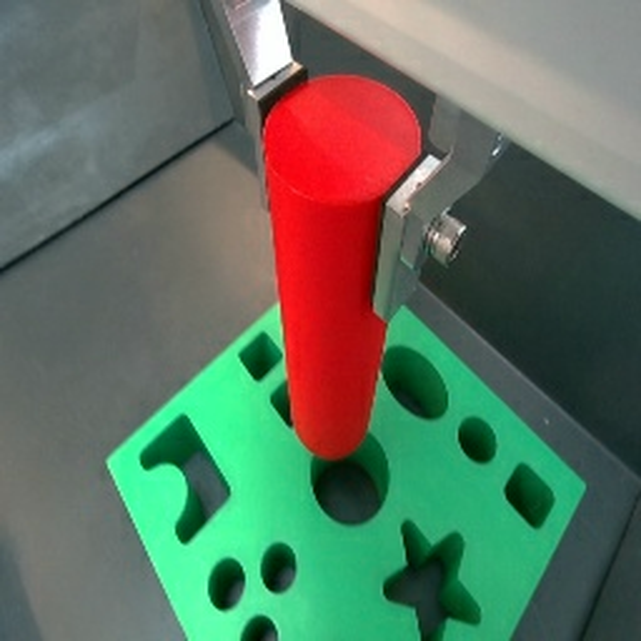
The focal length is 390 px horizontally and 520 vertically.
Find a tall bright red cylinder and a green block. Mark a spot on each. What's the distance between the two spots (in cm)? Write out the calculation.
Tall bright red cylinder: pixel (334, 146), depth: about 12.5 cm
Green block: pixel (461, 487), depth: about 25.4 cm
Difference in the image plane: about 15.3 cm
Depth difference = 25.4 - 12.5 = 12.9 cm
Total distance = sqrt(difference in the image plane^2 + depth difference^2) = sqrt(15.3^2 + 12.9^2) = 20.0 cm
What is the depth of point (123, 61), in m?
0.467
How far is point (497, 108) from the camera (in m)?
0.071
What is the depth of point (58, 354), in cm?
36.5
